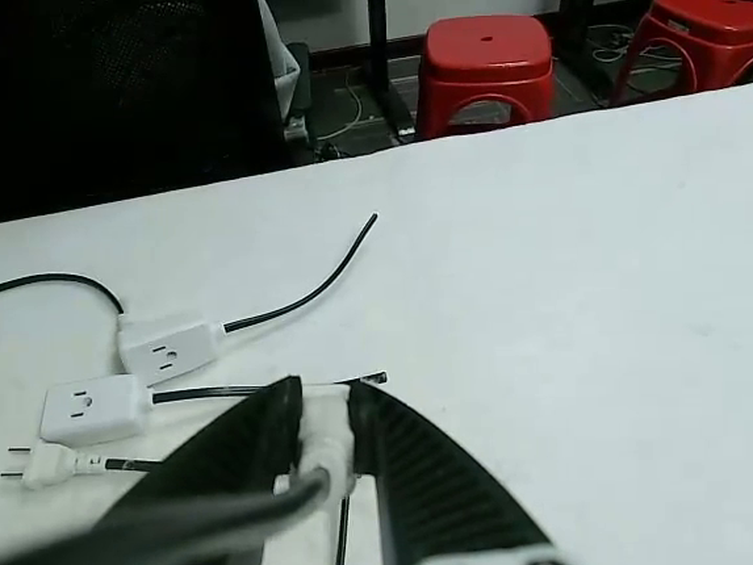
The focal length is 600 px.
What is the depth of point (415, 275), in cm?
38.2
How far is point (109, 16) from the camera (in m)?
0.527
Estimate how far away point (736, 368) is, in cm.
31.0
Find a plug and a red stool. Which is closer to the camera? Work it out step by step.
Plug: at (162, 348), depth: about 32.5 cm
Red stool: at (480, 59), depth: about 124.4 cm
Compare the depths: 32.5 < 124.4
Answer: plug
